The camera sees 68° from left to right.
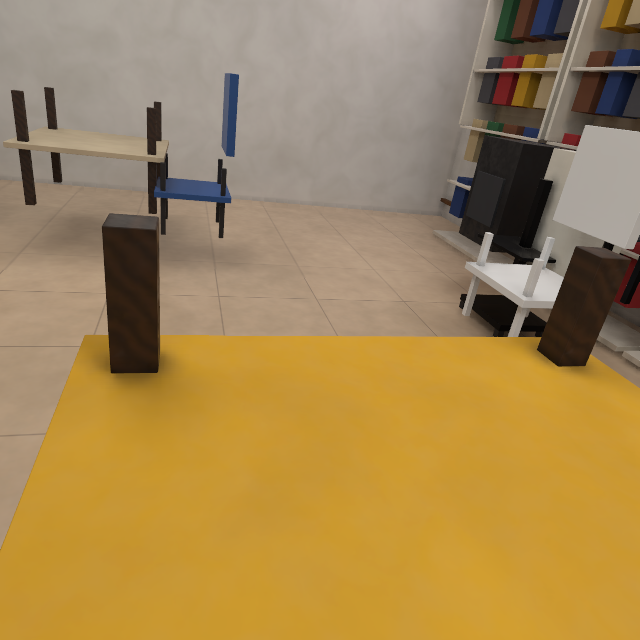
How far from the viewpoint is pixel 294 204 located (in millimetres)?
5374

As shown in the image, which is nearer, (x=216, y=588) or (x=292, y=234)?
(x=216, y=588)

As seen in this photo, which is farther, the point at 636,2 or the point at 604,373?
the point at 636,2

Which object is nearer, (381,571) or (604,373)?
(381,571)

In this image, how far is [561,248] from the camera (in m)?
2.550

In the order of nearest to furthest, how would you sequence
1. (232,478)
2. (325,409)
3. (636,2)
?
(232,478)
(325,409)
(636,2)

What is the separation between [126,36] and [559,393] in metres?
4.970

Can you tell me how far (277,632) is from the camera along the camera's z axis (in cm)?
36.1

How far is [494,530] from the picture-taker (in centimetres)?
47.9

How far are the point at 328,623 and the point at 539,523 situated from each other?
255 millimetres

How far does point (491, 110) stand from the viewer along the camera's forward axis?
4.487 meters

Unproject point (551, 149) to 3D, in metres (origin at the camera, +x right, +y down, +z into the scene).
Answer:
(1.457, -1.073, 3.000)

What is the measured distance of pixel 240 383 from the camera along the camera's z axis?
65.2 centimetres

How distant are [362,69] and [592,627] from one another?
5367mm

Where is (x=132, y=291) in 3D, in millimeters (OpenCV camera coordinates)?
(-232, -35, 590)

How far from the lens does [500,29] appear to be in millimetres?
4026

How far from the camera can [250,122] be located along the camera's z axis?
4.907 m

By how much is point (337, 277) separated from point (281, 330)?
98.9cm

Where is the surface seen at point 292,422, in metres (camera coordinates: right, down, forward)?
(-0.034, 0.127, 0.591)

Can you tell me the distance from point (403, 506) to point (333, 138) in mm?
5163

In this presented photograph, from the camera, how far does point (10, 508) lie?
1.330m

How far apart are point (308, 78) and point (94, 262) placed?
3072 mm

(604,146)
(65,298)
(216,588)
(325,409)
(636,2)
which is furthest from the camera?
(636,2)
